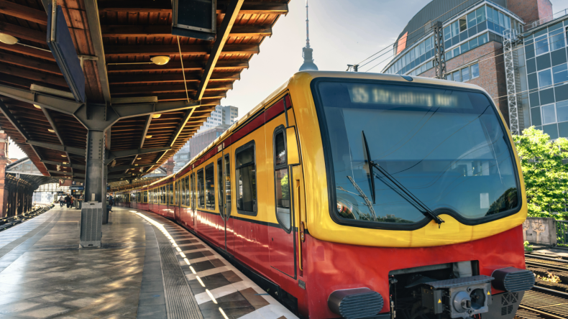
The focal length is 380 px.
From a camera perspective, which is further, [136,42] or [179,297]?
[136,42]

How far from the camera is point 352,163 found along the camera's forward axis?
3.66 m

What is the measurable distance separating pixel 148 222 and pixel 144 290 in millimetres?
16009

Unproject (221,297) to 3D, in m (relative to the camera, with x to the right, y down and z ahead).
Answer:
(-0.89, 1.97, 5.42)

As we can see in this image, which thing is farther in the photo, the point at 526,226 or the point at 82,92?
the point at 526,226

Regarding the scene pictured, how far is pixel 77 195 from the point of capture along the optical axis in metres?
58.0

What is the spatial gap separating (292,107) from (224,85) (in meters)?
8.48

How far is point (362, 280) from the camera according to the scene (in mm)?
3601

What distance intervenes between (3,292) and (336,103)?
583 cm

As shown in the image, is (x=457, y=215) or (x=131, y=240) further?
(x=131, y=240)

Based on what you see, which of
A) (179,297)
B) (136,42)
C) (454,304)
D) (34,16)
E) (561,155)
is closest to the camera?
(454,304)

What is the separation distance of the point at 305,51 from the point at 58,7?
56484mm

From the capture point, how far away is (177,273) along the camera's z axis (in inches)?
280

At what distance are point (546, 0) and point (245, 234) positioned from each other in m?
44.8

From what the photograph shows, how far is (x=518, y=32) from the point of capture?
34512 millimetres

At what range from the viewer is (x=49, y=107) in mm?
10791

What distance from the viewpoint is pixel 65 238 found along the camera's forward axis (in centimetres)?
1351

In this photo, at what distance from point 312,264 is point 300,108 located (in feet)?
5.08

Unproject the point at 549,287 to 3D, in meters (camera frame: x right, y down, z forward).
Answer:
(4.89, 2.36, 6.96)

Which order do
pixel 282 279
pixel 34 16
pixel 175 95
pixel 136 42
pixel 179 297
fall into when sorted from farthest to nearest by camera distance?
pixel 175 95 > pixel 136 42 > pixel 34 16 > pixel 179 297 > pixel 282 279

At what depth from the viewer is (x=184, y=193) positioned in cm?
1487

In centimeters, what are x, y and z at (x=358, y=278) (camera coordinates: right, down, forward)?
(71, 113, 359)

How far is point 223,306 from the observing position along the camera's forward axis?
4972 mm
